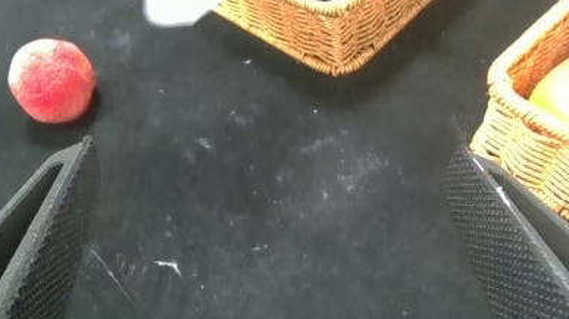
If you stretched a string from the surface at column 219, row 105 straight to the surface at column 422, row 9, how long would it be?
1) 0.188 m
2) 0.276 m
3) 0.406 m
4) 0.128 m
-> 1) 0.188 m
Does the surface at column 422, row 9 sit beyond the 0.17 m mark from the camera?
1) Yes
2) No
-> 1) Yes
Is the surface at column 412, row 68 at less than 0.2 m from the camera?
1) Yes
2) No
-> 2) No
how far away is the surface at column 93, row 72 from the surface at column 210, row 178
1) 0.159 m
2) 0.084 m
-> 1) 0.159 m
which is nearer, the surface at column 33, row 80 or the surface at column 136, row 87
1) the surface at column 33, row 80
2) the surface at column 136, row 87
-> 1) the surface at column 33, row 80
